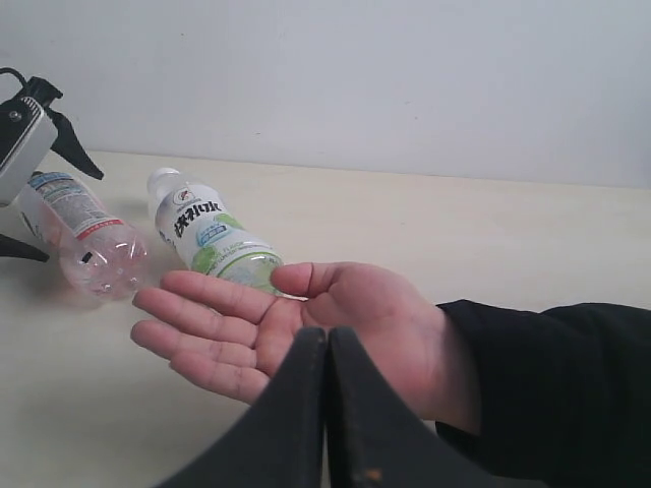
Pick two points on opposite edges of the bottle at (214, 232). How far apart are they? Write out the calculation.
Actual span ≈ 5.5 cm
Edges: (185, 262), (231, 216)
Span in pixels = √((231 - 185)² + (262 - 216)²) = 65 px
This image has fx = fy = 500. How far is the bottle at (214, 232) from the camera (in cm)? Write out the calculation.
Distance from the camera = focal length × actual span / span in pixels = 500 × 5.5 / 65 = 42.3 cm
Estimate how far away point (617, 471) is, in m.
0.21
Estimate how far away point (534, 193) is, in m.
0.65
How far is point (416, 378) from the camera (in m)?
0.22
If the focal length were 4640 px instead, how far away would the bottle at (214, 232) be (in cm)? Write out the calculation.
Distance from the camera = focal length × actual span / span in pixels = 4640 × 5.5 / 65 = 392.6 cm
